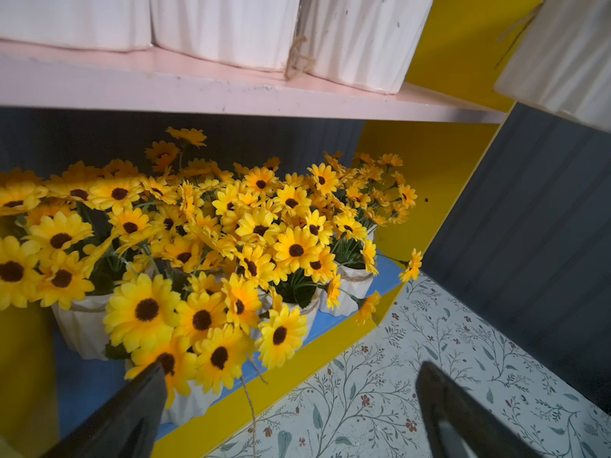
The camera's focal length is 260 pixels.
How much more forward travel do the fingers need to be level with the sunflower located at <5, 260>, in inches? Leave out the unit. 2.4
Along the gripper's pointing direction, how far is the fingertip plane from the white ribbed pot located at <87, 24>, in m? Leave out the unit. 0.043
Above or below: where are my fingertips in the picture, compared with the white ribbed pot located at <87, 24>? below
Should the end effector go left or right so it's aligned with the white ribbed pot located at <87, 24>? left
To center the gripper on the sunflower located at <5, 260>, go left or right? left
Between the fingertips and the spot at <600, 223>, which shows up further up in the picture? the spot at <600, 223>
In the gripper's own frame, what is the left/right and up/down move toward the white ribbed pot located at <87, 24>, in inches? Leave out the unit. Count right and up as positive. [-2.7, 4.2]
